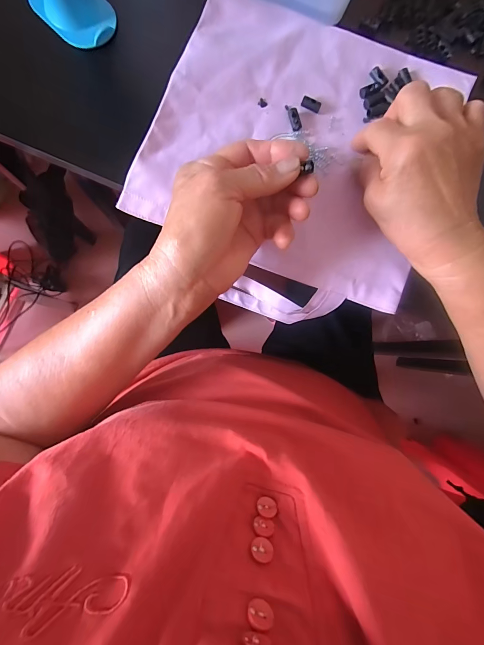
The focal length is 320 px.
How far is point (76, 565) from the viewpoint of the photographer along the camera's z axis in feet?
0.486

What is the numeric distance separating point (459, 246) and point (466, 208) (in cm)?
2.9

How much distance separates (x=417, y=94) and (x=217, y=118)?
0.163m

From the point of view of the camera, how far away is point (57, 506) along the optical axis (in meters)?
0.170

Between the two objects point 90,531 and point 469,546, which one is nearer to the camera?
point 90,531

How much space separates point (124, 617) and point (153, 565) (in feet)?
0.067

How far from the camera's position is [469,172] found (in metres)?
0.226

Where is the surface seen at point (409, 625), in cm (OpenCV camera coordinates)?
(7.8, 14.1, 15.1)

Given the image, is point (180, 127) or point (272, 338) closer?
point (180, 127)

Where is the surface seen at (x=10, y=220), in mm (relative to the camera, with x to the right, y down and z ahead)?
(-793, -352, 1097)

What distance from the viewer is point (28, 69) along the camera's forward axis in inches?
13.80

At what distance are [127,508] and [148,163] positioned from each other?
0.263 m

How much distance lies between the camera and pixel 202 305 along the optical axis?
0.237 metres

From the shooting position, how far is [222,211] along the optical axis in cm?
20.9

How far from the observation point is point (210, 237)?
20.9cm

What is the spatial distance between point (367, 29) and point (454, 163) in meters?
0.197

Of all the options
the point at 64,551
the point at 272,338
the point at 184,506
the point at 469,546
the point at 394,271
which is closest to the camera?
the point at 64,551

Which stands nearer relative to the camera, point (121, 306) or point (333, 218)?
point (121, 306)

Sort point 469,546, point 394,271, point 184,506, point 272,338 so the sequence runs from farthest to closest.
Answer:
point 272,338 > point 394,271 > point 469,546 > point 184,506

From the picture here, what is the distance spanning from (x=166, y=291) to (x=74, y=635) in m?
0.172

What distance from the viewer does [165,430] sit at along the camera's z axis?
22.1 cm

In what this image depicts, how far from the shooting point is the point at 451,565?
185 mm

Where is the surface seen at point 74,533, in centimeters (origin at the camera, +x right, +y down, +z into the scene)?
(-8.3, 10.4, 15.9)
